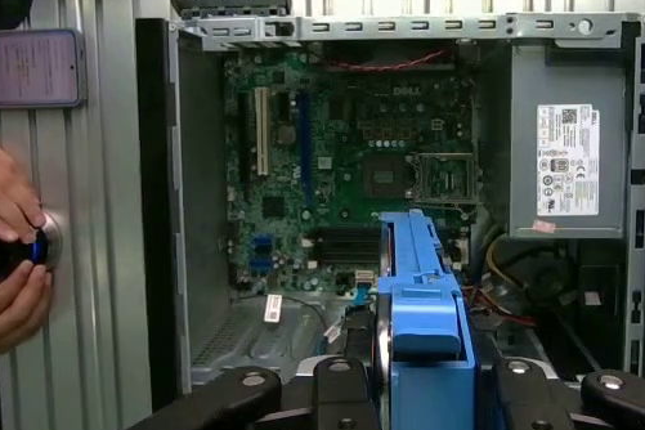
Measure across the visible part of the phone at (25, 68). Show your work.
Actual size ~ 7.7 cm
Edge pixels: (25, 32), (27, 108)
Apparent size = sqrt((27 - 25)**2 + (108 - 32)**2) = 76 px
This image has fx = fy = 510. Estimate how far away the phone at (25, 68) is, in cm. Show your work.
Distance = focal length * actual size / apparent size = 510 * 7.7 / 76 = 51.7 cm
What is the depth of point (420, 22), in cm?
33.6
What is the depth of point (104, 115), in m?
0.529
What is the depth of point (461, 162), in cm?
49.2
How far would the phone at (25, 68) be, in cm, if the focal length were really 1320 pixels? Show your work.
Distance = focal length * actual size / apparent size = 1320 * 7.7 / 76 = 133.7 cm
